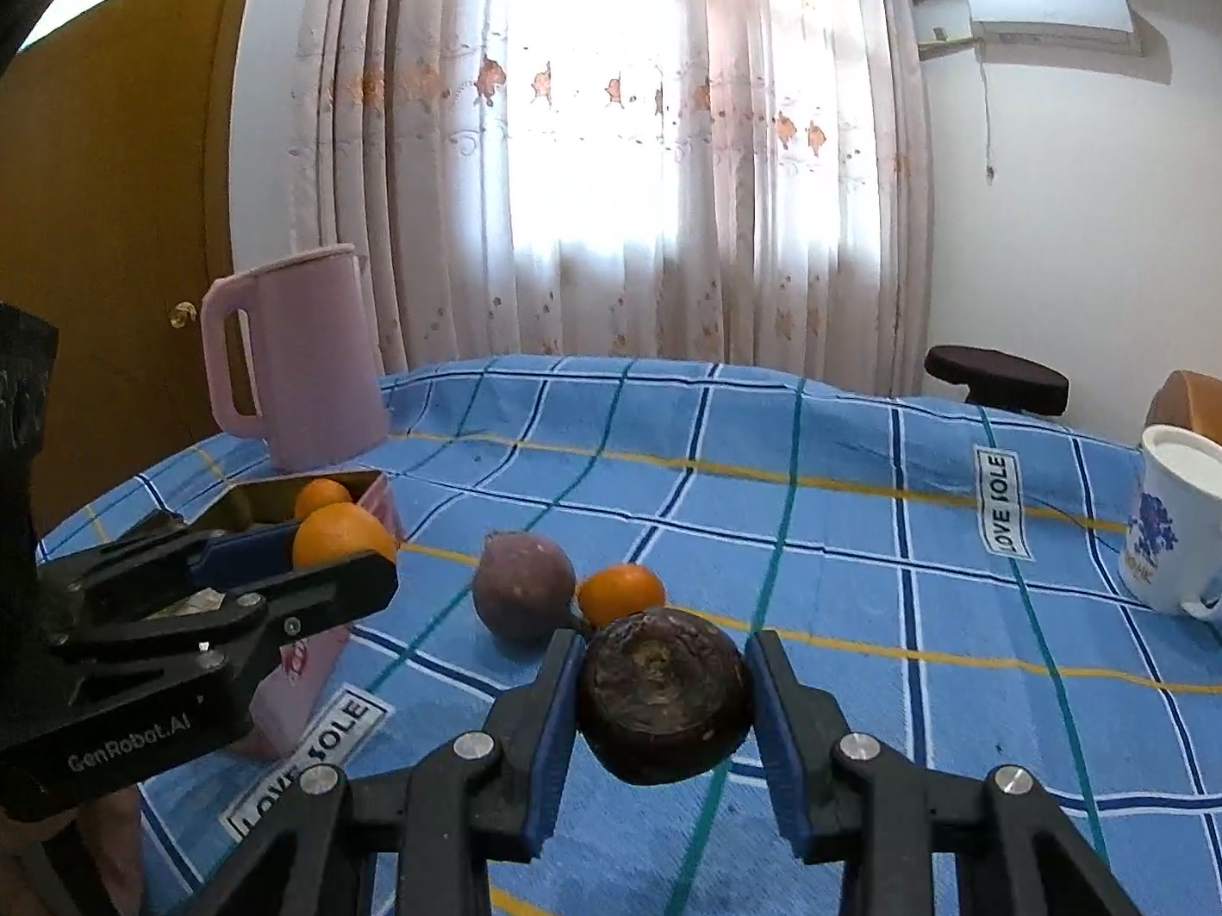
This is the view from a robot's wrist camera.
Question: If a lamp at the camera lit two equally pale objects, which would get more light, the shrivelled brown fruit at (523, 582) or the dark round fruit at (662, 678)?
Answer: the dark round fruit

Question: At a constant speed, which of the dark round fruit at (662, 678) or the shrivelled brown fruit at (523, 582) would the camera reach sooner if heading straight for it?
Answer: the dark round fruit

